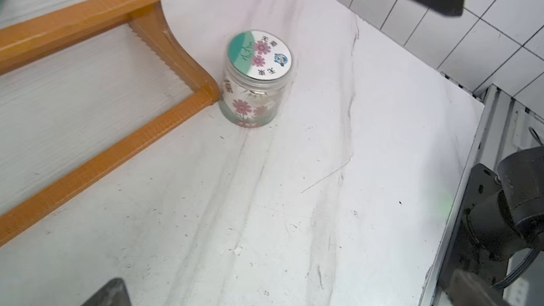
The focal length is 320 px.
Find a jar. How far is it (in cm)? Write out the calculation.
Pixel: (257, 62)
Edges: (251, 126), (262, 31)
Apparent size = sqrt((262 - 251)**2 + (126 - 31)**2) = 96 px
Actual size ~ 10.9 cm
Depth = focal length * actual size / apparent size = 320 * 10.9 / 96 = 36.3 cm
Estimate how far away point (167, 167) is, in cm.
35.8
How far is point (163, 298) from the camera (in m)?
0.291
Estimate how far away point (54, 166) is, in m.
0.326
